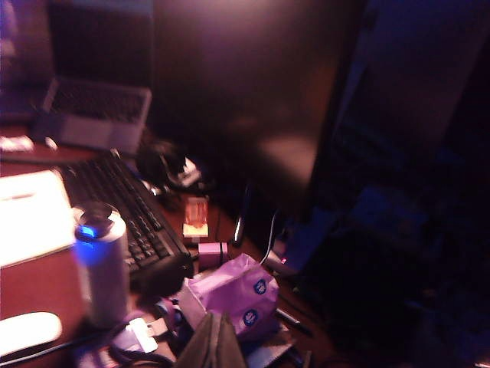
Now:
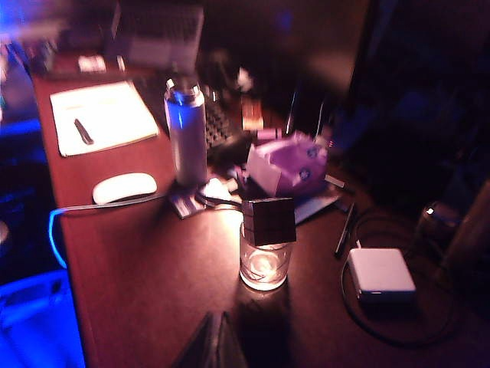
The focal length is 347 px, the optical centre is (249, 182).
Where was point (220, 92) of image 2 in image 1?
[161, 187]
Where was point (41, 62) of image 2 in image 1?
out of view
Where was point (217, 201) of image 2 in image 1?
[137, 355]
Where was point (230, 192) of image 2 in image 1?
[157, 337]
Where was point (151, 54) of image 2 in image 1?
[87, 136]
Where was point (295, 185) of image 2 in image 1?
[238, 333]
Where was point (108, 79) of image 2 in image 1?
[31, 164]
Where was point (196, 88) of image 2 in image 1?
[113, 216]
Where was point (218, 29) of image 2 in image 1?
[165, 113]
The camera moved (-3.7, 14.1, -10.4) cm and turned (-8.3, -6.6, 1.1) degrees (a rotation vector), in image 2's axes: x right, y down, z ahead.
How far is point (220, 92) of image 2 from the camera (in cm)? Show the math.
Same point in image 1: (161, 187)
Lens distortion: small
Without the rotation = (161, 187) rotated by (8.3, 6.6, -1.1) degrees = (202, 138)
Disparity in y = 138 - 92 = 46 px
Pixels from centre = 138 - 182 = -44 px
Depth = (focal length * move down - pixels from centre * move ahead) / disparity = (347 * 14.1 - (-44) * (-10.4)) / 46 = (4892.7 - 457.6) / 46 = 4435.1 / 46 = 96.4 cm
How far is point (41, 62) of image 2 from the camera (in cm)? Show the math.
Same point in image 1: out of view, so can't triangulate
Depth by eye ~ 113.6 cm
